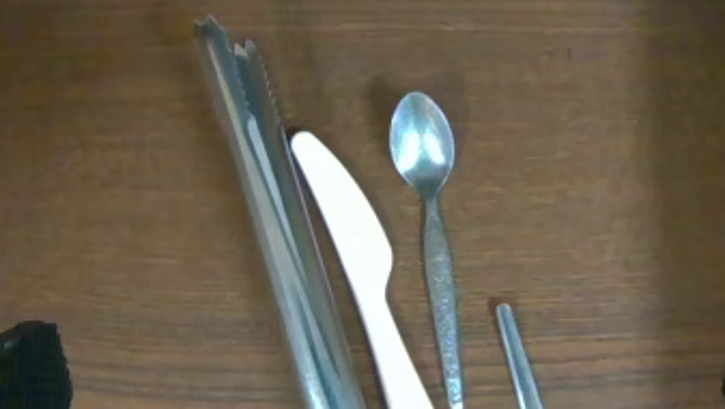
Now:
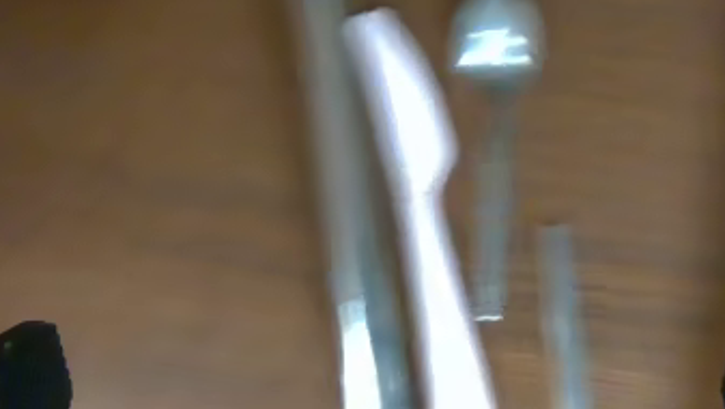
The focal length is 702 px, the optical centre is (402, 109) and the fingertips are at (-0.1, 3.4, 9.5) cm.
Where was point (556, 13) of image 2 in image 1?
[467, 106]
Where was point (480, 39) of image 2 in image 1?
[401, 143]
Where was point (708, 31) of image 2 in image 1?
[612, 98]
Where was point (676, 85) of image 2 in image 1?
[592, 154]
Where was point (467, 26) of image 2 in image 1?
[387, 134]
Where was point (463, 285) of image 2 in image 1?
[426, 378]
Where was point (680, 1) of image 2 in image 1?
[582, 74]
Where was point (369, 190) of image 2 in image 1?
[327, 298]
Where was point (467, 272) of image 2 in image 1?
[426, 366]
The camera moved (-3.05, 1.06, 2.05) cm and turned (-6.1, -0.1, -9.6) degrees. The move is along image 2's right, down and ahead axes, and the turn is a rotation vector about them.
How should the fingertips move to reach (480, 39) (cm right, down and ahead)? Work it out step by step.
Match in image 1: (401, 143)
Lens distortion: small
Without the rotation = (401, 143) rotated by (6.1, 0.1, 9.6) degrees = (403, 68)
Parallax in x = 403 - 480 = -77 px
Pixels from centre = 403 - 402 = 1 px
Depth = (focal length * move right - pixels from centre * move ahead) / parallax = (702 * (-3.05) - 1 * 2.05) / (-77) = (-2141.1 - 2.05) / (-77) = -2143.15 / (-77) = 27.8 cm
Right of the camera = (x - centre x) * depth / focal length = (480 - 402) * 27.8 / 702 = 3.1 cm
Down from the camera = (y - centre y) * depth / focal length = (39 - 109) * 27.8 / 702 = -2.8 cm
From the fingertips = (right, down, depth) - fingertips = (3.1, -2.8, 27.8) - (-0.1, 3.4, 9.5) = (3.2, -6.2, 18.3) cm
Is that point where the fingertips would close? no
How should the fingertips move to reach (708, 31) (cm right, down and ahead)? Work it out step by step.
Match in image 1: (612, 98)
Lens distortion: small
Without the rotation = (612, 98) rotated by (6.1, 0.1, 9.6) degrees = (619, 59)
Parallax in x = 619 - 708 = -89 px
Pixels from centre = 619 - 402 = 217 px
Depth = (focal length * move right - pixels from centre * move ahead) / parallax = (702 * (-3.05) - 217 * 2.05) / (-89) = (-2141.1 - 444.85) / (-89) = -2585.95 / (-89) = 29.1 cm
Right of the camera ≈ 12.8 cm
Down from the camera ≈ -3.3 cm
From the fingertips = (right, down, depth) - fingertips = (12.8, -3.3, 29.1) - (-0.1, 3.4, 9.5) = (12.9, -6.7, 19.6) cm
Is that point where the fingertips would close? no
